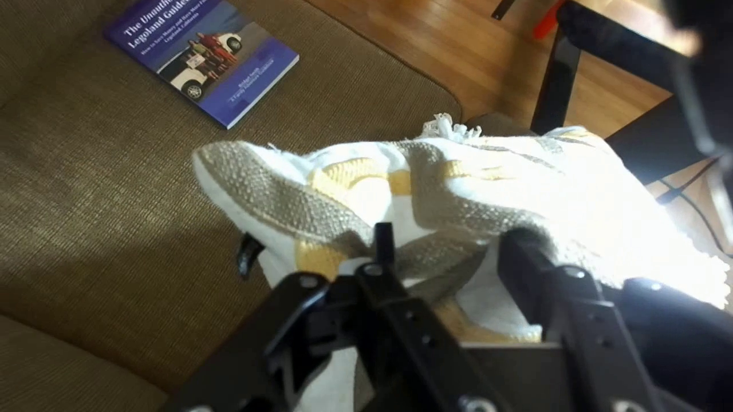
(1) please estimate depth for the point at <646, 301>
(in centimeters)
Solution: 11
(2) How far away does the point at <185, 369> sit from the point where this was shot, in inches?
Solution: 20
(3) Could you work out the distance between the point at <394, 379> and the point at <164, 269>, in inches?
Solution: 21
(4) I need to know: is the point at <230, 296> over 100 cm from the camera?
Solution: no
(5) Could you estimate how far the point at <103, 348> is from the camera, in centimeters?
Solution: 50
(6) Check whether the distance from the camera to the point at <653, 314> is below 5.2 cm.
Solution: no
